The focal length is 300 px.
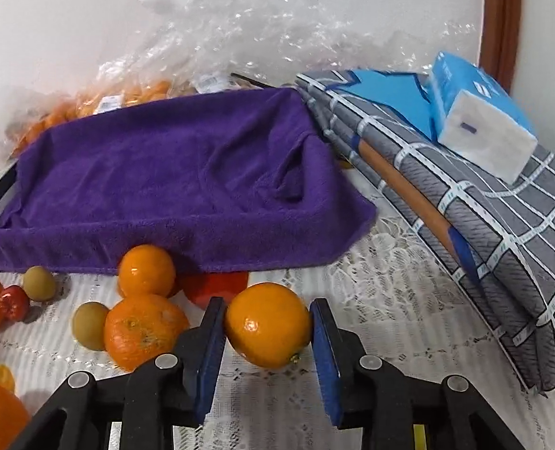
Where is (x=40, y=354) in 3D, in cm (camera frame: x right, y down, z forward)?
(-14.2, 7.7, 12.1)

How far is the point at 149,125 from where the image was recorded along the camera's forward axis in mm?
300

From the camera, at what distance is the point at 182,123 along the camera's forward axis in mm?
300

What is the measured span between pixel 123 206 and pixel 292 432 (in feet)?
0.64

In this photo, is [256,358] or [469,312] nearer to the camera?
[256,358]

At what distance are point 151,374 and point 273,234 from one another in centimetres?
9.6

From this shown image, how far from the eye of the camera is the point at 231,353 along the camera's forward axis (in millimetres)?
131

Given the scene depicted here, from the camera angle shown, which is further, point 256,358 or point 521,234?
point 521,234

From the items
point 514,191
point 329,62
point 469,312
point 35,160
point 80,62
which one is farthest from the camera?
point 80,62

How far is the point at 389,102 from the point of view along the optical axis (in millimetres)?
253

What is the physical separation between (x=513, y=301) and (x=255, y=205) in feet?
0.55

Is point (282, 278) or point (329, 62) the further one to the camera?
point (329, 62)

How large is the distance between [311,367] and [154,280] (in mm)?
87

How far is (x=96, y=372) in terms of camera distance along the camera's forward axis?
0.390 ft

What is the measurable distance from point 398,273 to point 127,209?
0.641 feet

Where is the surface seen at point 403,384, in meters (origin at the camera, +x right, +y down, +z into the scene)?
(0.033, 0.041, 0.063)

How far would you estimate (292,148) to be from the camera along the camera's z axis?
20.4cm

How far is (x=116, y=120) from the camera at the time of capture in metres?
0.30

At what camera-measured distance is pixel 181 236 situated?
147 millimetres

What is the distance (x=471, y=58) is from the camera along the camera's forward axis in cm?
39.5

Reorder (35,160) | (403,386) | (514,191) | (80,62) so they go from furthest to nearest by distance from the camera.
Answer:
(80,62) → (35,160) → (514,191) → (403,386)

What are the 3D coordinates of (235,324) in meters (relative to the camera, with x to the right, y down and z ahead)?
(-0.015, 0.035, 0.100)

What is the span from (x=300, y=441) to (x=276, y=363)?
0.138 ft
